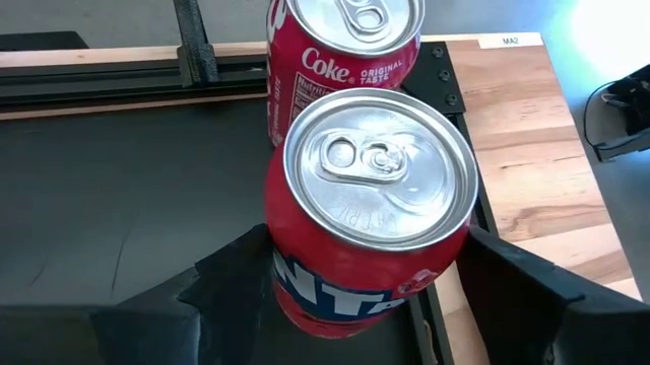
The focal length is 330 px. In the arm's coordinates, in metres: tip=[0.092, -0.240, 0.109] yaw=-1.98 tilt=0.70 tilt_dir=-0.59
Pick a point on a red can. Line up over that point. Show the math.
Red can: at (371, 203)
Spot straight below the gripper: (360, 239)
Offset right in the picture ≈ -0.003 m
Offset up in the picture ≈ 0.005 m
Picture right, in the arm's axes = (cos(yaw), sin(yaw)) = (cos(-1.98), sin(-1.98)) = (-0.398, -0.917)
Picture up, in the arm's axes = (-sin(yaw), cos(yaw)) = (0.917, -0.398)
Move = offset right · picture right + offset up · picture up = -0.003 · (-0.398, -0.917) + 0.005 · (0.917, -0.398) = (0.006, 0.001) m
Goal = tip + move = (0.092, -0.240) + (0.006, 0.001) = (0.098, -0.239) m
Distance to move = √(0.006² + 0.001²) = 0.006 m
Lined up to begin with (within 0.02 m)? 0.006 < 0.02, so yes
